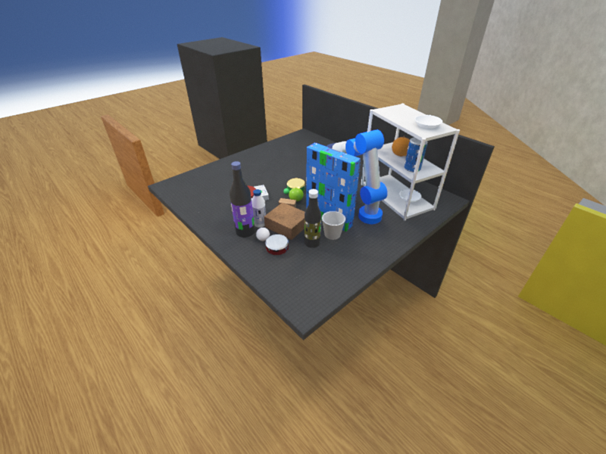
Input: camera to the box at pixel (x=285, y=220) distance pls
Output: 1.30 m.
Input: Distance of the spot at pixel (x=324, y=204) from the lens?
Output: 1.34 m.
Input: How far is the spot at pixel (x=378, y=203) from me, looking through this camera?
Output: 1.34 m.
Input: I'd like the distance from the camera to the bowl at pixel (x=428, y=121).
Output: 1.27 m.
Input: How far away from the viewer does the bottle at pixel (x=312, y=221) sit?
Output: 1.18 m.
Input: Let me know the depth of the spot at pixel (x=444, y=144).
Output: 1.48 m.
